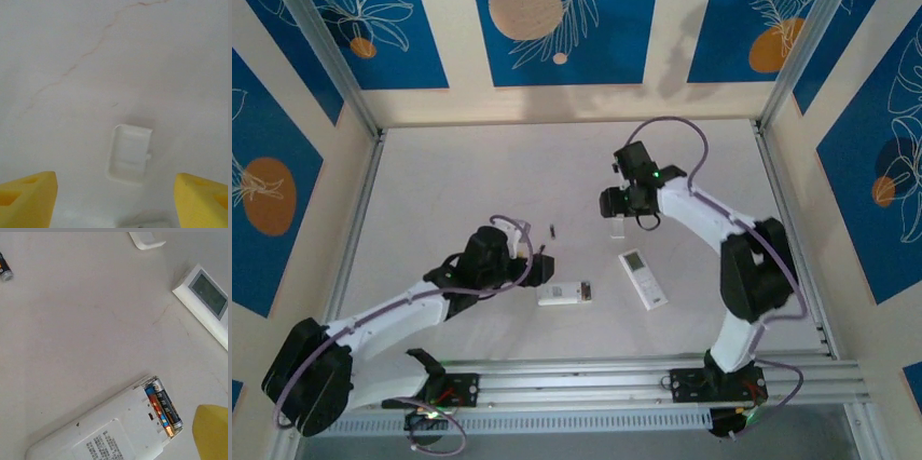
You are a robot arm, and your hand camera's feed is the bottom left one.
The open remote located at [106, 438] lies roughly 9.8 cm from the fingertips.
